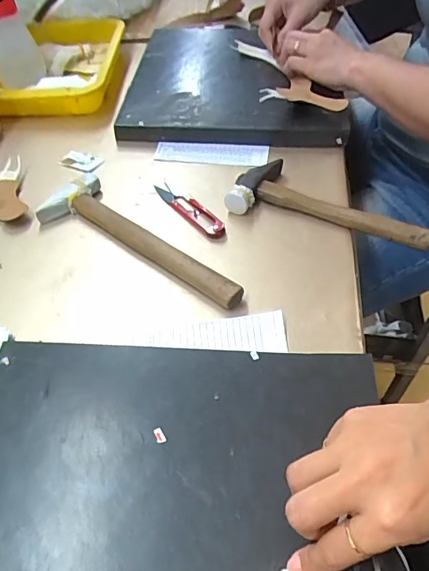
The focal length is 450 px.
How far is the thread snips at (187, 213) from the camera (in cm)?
50.2
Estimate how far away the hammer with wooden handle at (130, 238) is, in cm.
45.7
